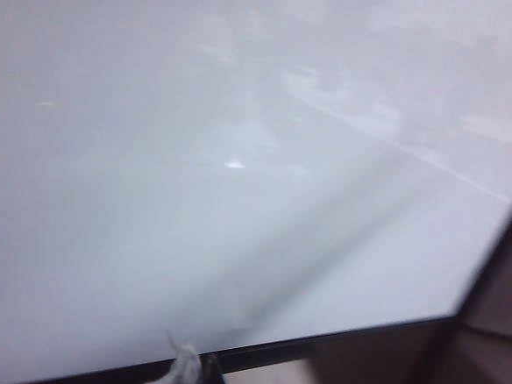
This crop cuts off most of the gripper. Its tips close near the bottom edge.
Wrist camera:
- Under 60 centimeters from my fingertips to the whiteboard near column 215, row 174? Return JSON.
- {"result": true}
